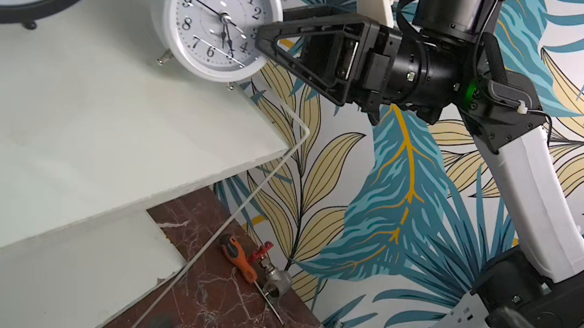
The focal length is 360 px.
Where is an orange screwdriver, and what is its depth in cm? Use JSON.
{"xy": [232, 249], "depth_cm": 69.3}
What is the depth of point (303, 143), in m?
0.82
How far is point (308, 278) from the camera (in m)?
0.83
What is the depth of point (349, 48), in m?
0.27
